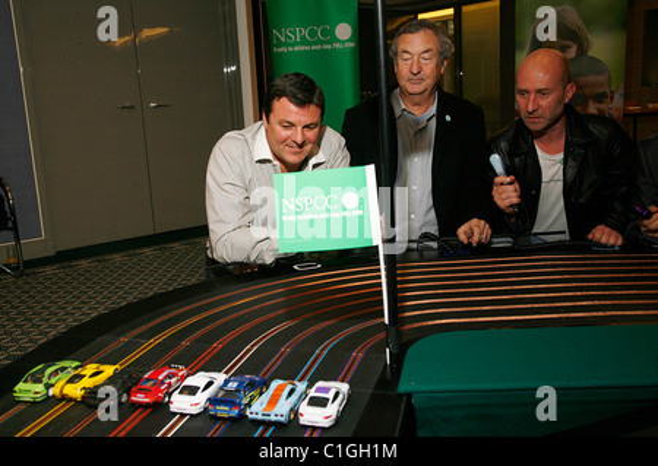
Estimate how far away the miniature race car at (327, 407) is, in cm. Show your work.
Edge pixels: (299, 405), (345, 405)
Actual size ≈ 7.3 cm
Size in the image = 345 - 299 = 46 px
Focal length ≈ 560 px
Depth = focal length * actual size / size in the image = 560 * 7.3 / 46 = 88.9 cm
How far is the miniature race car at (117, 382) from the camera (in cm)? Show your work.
Edge pixels: (88, 405), (142, 370)
Actual size ≈ 11.0 cm
Size in the image = sqrt((142 - 88)^2 + (405 - 370)^2) = 64 px
Depth = focal length * actual size / size in the image = 560 * 11.0 / 64 = 96.2 cm
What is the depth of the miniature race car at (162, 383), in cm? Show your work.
Edge pixels: (176, 365), (139, 405)
Actual size ≈ 9.3 cm
Size in the image = sqrt((176 - 139)^2 + (405 - 365)^2) = 54 px
Depth = focal length * actual size / size in the image = 560 * 9.3 / 54 = 96.4 cm
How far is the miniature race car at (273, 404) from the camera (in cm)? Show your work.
Edge pixels: (247, 418), (307, 383)
Actual size ≈ 10.9 cm
Size in the image = sqrt((307 - 247)^2 + (418 - 383)^2) = 69 px
Depth = focal length * actual size / size in the image = 560 * 10.9 / 69 = 88.5 cm
